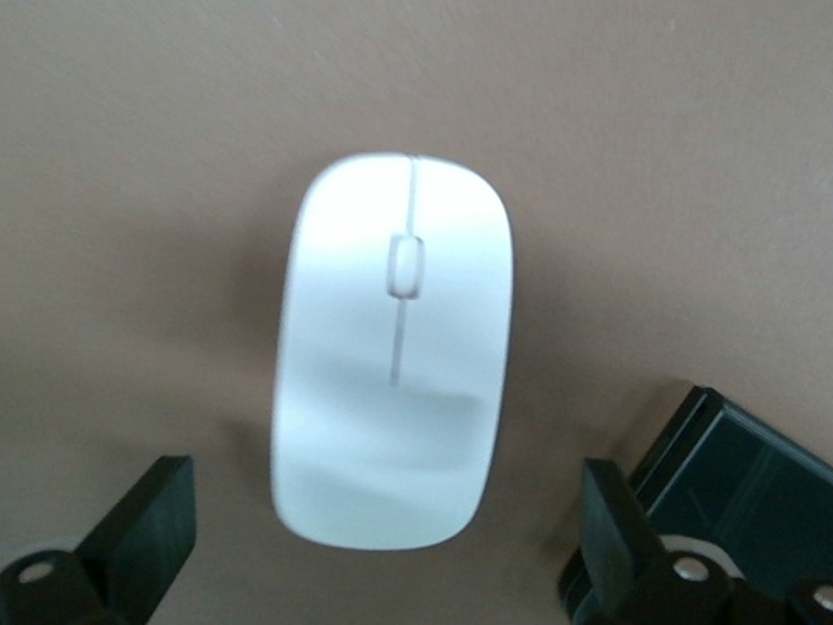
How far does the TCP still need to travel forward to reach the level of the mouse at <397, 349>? Estimated 1.4 centimetres.
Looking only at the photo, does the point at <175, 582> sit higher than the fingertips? No.
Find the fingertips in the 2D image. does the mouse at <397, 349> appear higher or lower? In the 2D image, the mouse at <397, 349> appears higher than the fingertips.
